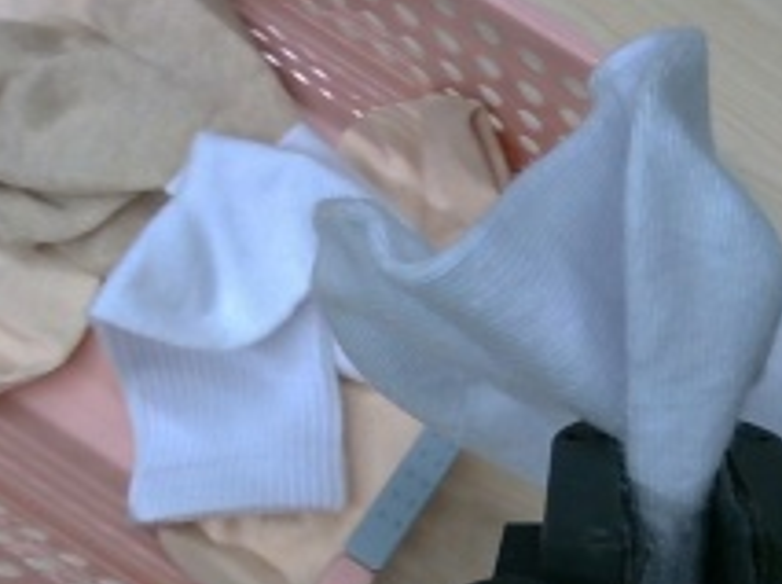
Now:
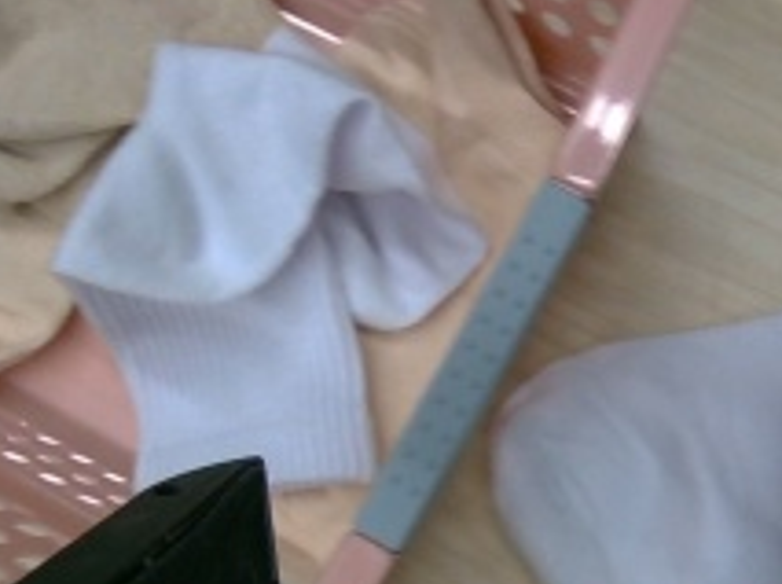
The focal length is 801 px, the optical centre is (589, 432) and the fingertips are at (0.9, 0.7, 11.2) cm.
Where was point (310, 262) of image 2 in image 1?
[305, 321]
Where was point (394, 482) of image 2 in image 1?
[380, 516]
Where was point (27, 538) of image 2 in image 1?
[31, 541]
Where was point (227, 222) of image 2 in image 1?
[240, 284]
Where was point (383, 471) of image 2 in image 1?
[367, 505]
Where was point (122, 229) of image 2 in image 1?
[153, 284]
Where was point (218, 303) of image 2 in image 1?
[224, 350]
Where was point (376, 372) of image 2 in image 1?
[351, 417]
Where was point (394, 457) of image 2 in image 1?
[383, 495]
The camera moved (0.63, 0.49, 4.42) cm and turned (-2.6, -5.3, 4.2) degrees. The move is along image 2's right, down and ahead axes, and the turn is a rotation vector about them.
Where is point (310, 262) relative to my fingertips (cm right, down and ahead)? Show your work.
Same point in image 1: (305, 321)
Lens distortion: small
Corrected for the turn = (305, 321) rotated by (2.6, 5.3, -4.2) degrees = (376, 305)
Shift in x = 376 - 310 = 66 px
Pixels from centre = 376 - 589 = -213 px
Depth = (focal length × move right - pixels from centre × move ahead) / shift = (801 × 0.63 - (-213) × 4.42) / 66 = (504.63 - (-941.46)) / 66 = 1446.09 / 66 = 21.9 cm
Right of the camera = (x - centre x) × depth / focal length = (310 - 589) × 21.9 / 801 = -7.6 cm
Down from the camera = (y - centre y) × depth / focal length = (262 - 432) × 21.9 / 801 = -4.6 cm
Offset = (right, down, depth) - fingertips = (-7.6, -4.6, 21.9) - (0.9, 0.7, 11.2) = (-8.5, -5.3, 10.7) cm
Between the fingers? no
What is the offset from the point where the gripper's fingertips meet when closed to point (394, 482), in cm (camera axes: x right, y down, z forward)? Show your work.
Same point in image 1: (380, 516)
Lens distortion: small
Corrected for the turn = (380, 516) rotated by (2.6, 5.3, -4.2) degrees = (463, 490)
Shift in x = 463 - 394 = 69 px
Pixels from centre = 463 - 589 = -126 px
Depth = (focal length × move right - pixels from centre × move ahead) / shift = (801 × 0.63 - (-126) × 4.42) / 69 = (504.63 - (-556.92)) / 69 = 1061.55 / 69 = 15.4 cm
Right of the camera = (x - centre x) × depth / focal length = (394 - 589) × 15.4 / 801 = -3.7 cm
Down from the camera = (y - centre y) × depth / focal length = (482 - 432) × 15.4 / 801 = 1.0 cm
Offset = (right, down, depth) - fingertips = (-3.7, 1.0, 15.4) - (0.9, 0.7, 11.2) = (-4.6, 0.3, 4.2) cm
Between the fingers? no
